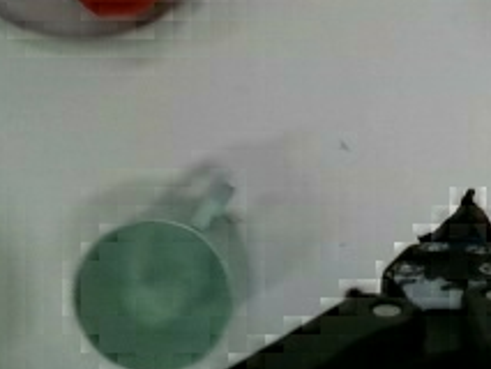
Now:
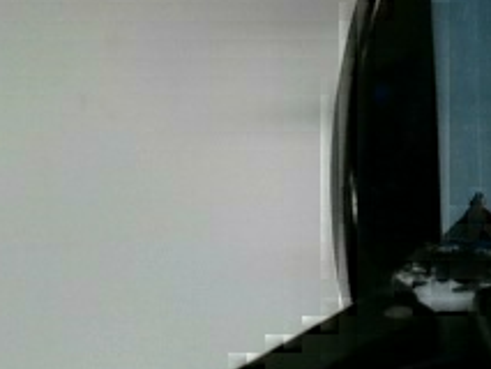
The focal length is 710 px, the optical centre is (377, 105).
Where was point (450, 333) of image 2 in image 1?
on the gripper
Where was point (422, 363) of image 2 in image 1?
on the gripper
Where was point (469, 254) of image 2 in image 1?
on the gripper
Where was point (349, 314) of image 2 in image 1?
on the gripper
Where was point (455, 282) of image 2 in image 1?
on the gripper
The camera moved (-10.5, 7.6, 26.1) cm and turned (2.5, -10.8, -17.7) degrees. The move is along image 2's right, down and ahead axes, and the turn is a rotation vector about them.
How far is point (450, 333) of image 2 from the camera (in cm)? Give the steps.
Same point in image 1: it moves with the camera, so can't triangulate
Depth by eye ≈ 10.7 cm
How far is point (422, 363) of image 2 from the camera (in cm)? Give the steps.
Same point in image 1: it moves with the camera, so can't triangulate
Depth by eye ≈ 10.5 cm
